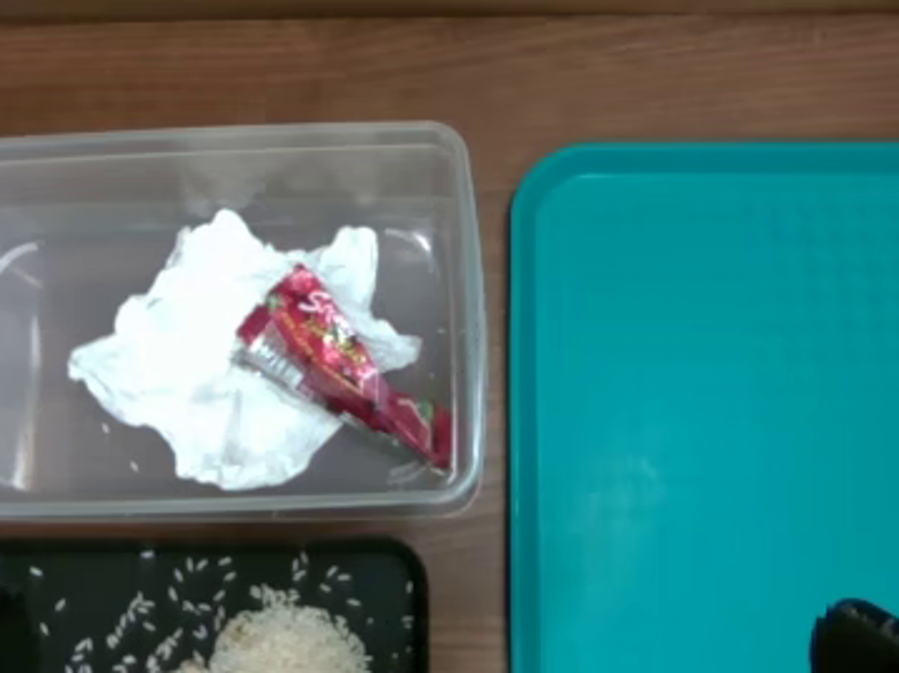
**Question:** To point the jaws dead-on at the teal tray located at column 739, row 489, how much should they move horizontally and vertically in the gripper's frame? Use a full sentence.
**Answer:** The gripper should go 17.4 cm to the right and 20.1 cm down.

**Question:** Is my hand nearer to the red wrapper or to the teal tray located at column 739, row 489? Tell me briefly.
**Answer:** Nearer: the red wrapper

